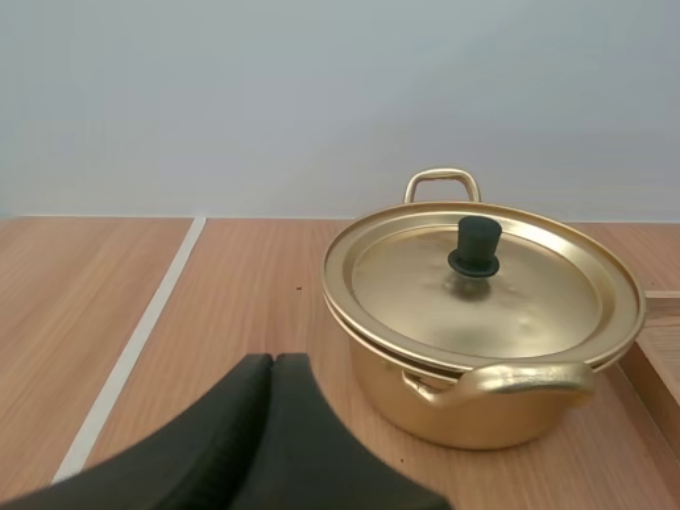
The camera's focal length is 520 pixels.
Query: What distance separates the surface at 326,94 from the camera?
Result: about 17.4 inches
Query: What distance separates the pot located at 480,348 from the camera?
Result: about 9.3 inches
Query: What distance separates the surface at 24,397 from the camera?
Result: about 12.0 inches
